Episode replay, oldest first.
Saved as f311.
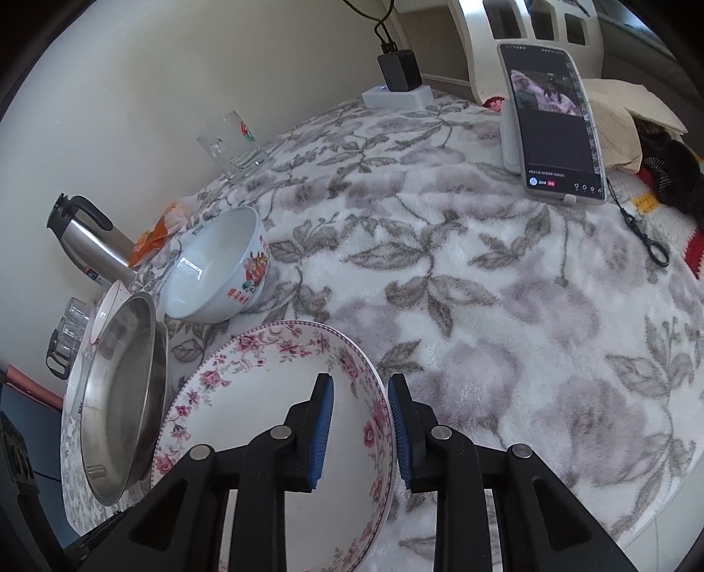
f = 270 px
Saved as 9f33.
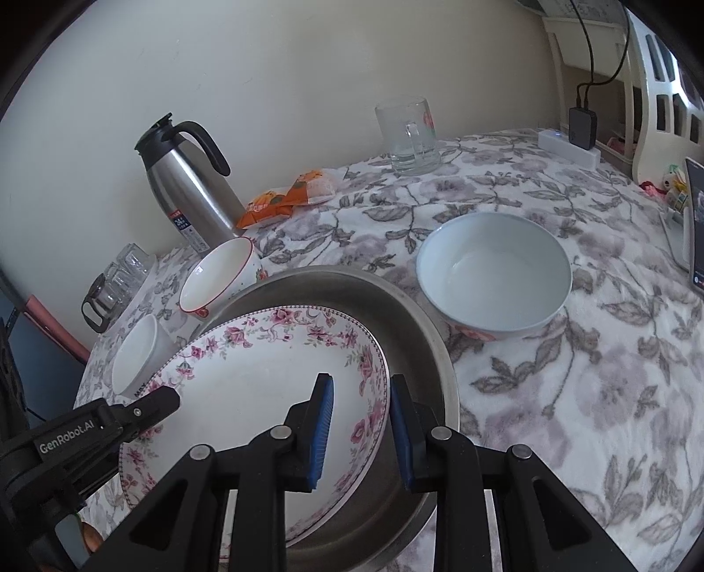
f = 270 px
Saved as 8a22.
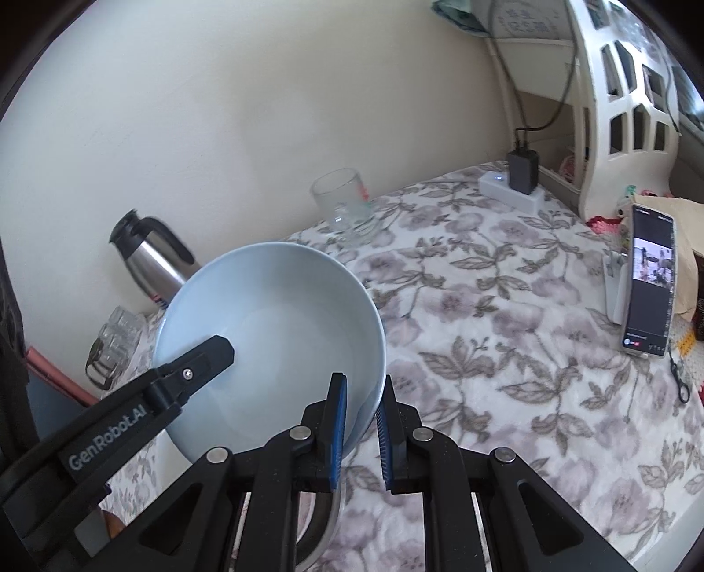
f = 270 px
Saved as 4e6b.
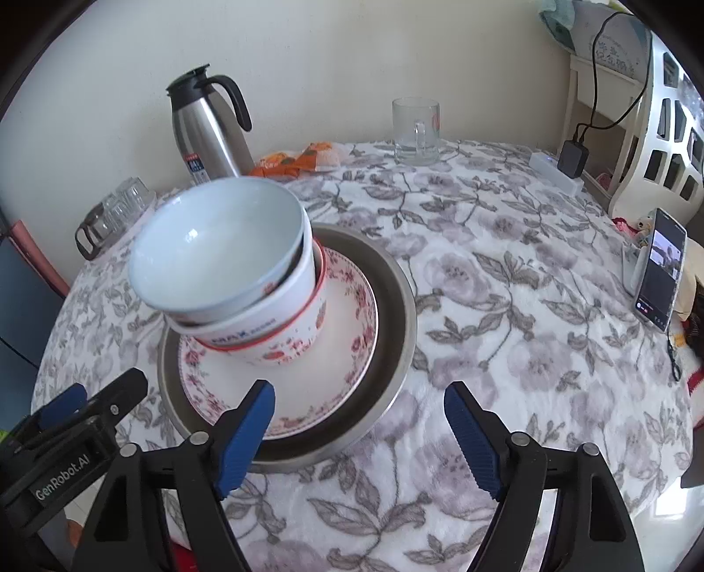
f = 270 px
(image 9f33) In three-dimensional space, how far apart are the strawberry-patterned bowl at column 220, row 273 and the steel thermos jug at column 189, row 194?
17.0 centimetres

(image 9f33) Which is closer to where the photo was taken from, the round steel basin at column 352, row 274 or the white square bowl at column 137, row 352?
The round steel basin

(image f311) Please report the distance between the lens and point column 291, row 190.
27.6 centimetres

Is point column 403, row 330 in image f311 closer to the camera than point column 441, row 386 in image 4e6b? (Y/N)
Y

